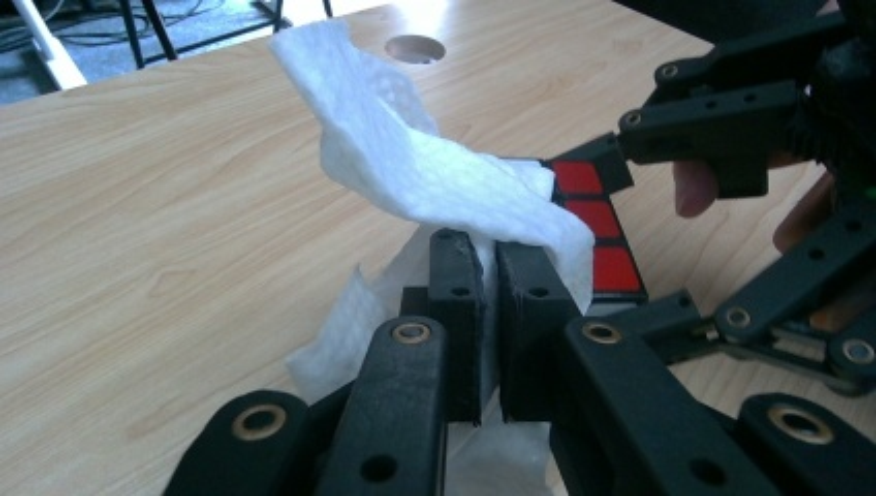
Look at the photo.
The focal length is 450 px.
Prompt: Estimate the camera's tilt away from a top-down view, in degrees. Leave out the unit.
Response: 41

